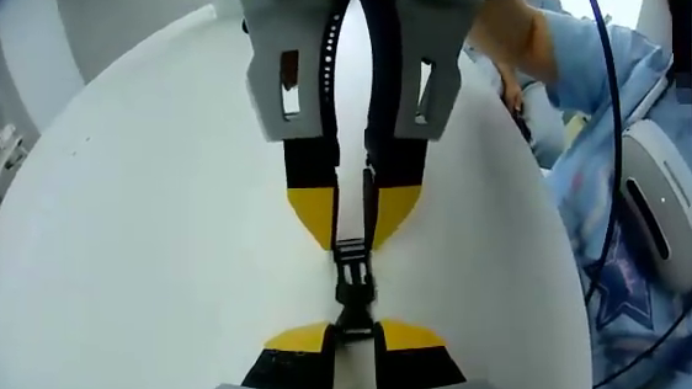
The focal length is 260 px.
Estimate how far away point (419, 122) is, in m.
0.09
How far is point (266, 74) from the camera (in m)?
0.07
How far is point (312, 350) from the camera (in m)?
0.08
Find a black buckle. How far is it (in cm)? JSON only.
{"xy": [355, 289], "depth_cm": 12.5}
